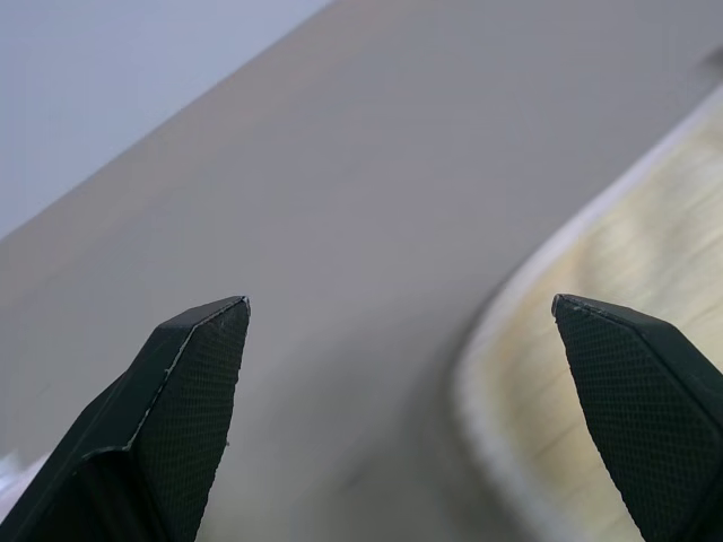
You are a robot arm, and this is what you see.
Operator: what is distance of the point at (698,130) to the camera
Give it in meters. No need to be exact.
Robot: The point at (698,130) sits about 0.20 m away.
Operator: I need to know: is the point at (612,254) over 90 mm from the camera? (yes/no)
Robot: yes
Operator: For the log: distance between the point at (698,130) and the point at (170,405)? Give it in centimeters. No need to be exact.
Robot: Close to 24 cm.
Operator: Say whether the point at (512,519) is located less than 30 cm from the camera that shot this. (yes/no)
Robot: yes
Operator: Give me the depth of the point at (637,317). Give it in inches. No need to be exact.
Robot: 3 in from the camera.
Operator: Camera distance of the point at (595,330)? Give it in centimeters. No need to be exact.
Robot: About 9 cm from the camera.
